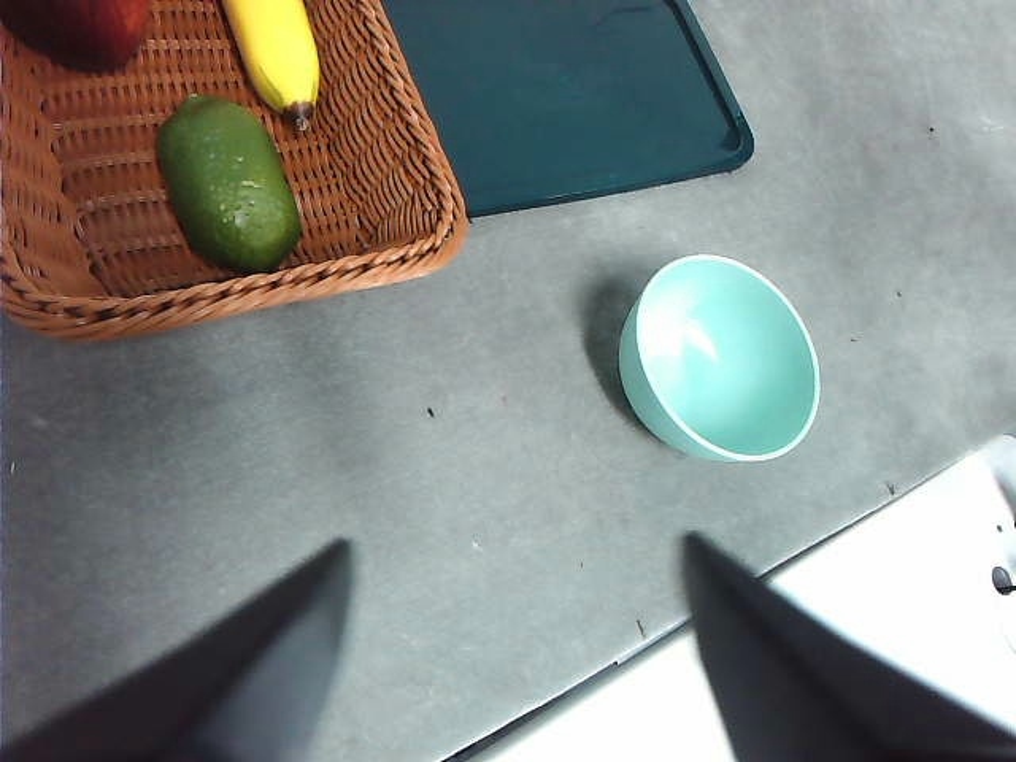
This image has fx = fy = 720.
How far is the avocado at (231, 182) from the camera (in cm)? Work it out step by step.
Physical size ≈ 4.8 cm
Edge pixels: (172, 205), (279, 165)
Size in the image = √((279 − 172)² + (205 − 165)²) = 114 px
Distance from the camera = focal length × physical size / size in the image = 720 × 4.8 / 114 = 30.3 cm
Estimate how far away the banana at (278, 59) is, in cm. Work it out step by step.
Physical size ≈ 3.6 cm
Edge pixels: (246, 71), (314, 46)
Size in the image = √((314 − 246)² + (71 − 46)²) = 72 px
Distance from the camera = focal length × physical size / size in the image = 720 × 3.6 / 72 = 36.0 cm
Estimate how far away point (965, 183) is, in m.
0.642
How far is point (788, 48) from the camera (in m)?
0.601
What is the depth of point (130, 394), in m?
0.321
